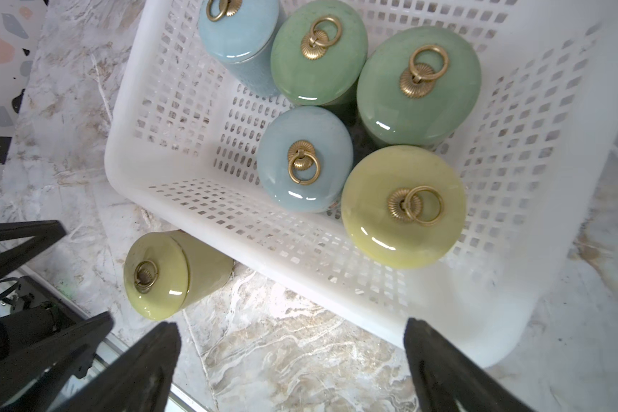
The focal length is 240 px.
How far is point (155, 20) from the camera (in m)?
0.23
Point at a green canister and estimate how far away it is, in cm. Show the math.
Pixel: (318, 56)
Opposite edges: (272, 49), (362, 66)
Size in the image = √((362 − 272)² + (66 − 49)²) = 92 px
Real size ≈ 7.4 cm
Depth = focal length × real size ÷ size in the image = 240 × 7.4 ÷ 92 = 19.3 cm
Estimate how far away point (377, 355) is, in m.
0.25
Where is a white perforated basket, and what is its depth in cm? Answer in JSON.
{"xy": [554, 39], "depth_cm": 16.7}
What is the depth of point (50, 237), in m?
0.20
